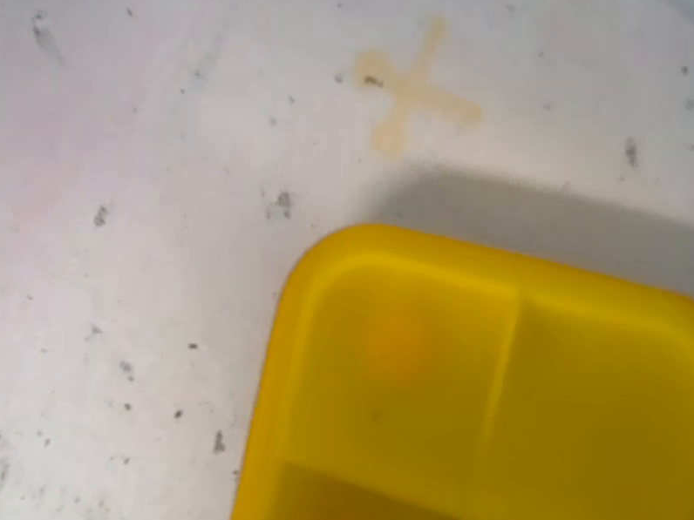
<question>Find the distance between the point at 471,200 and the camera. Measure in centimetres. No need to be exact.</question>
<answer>About 11 cm</answer>
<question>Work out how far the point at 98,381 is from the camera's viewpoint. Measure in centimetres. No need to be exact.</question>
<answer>About 12 cm</answer>
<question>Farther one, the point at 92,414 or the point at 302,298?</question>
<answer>The point at 92,414</answer>
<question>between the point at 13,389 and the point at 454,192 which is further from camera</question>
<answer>The point at 13,389</answer>
